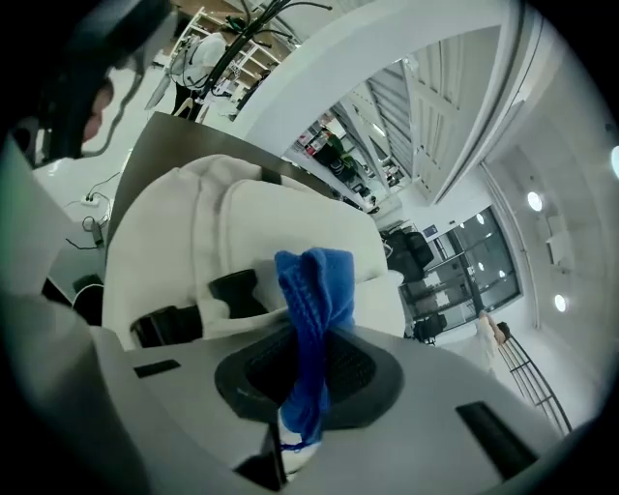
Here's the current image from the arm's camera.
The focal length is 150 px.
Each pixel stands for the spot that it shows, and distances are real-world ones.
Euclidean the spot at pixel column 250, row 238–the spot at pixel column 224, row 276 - 3.5cm
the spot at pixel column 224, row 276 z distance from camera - 9.5cm
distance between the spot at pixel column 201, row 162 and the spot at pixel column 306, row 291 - 13.8cm
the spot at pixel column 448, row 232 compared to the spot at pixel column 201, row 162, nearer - the spot at pixel column 201, row 162
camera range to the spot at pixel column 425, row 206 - 419.6cm
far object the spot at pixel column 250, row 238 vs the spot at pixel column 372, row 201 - the spot at pixel column 372, row 201
